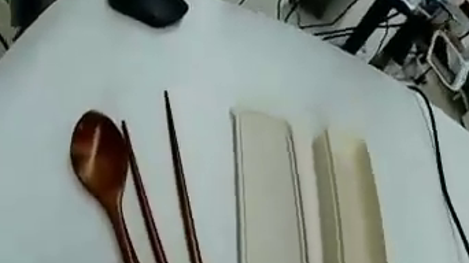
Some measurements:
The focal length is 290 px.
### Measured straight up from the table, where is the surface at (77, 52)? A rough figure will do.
It's 0 cm up.

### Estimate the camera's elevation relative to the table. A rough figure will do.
It's 18 cm up.

